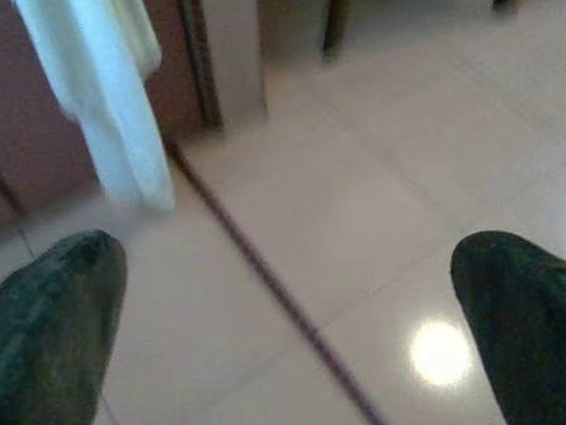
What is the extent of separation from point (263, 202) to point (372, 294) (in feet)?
0.799

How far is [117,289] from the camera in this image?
96 millimetres

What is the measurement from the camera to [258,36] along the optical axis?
83.2 cm

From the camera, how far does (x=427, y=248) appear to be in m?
0.823

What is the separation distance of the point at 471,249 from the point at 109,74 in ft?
1.805

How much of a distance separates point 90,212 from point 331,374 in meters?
0.503

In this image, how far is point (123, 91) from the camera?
1.924 feet

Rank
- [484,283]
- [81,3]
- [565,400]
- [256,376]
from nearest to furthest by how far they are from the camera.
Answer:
[565,400], [484,283], [81,3], [256,376]

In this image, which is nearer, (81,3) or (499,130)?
(81,3)

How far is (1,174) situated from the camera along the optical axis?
782mm

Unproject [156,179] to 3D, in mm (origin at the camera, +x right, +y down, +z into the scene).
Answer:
(-190, -49, 763)

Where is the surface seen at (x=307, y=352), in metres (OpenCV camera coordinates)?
(0.037, 0.211, 0.764)

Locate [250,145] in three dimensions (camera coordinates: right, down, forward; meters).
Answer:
(-0.061, -0.124, 0.947)

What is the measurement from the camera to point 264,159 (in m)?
0.928

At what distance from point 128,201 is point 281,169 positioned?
270mm

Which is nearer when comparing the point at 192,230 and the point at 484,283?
the point at 484,283

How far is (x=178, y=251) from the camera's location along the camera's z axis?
851 millimetres

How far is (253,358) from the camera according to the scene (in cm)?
76.5

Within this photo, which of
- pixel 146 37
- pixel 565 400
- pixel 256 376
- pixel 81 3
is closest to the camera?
pixel 565 400

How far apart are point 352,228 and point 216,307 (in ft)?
0.841

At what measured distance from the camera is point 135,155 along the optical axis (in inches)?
27.67

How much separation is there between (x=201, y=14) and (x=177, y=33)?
5.1 centimetres

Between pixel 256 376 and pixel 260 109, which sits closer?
pixel 256 376
